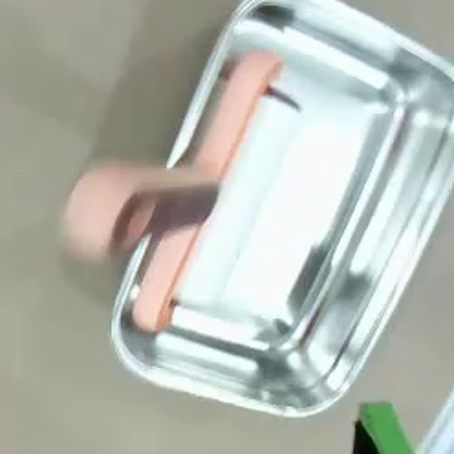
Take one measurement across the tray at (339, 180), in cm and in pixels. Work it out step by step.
Actual size ≈ 18.4 cm
Edges: (214, 398), (373, 20)
Apparent size = √((373 − 214)² + (398 − 20)²) = 410 px
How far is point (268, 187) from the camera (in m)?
0.34
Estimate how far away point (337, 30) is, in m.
0.29
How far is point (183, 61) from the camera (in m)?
0.31
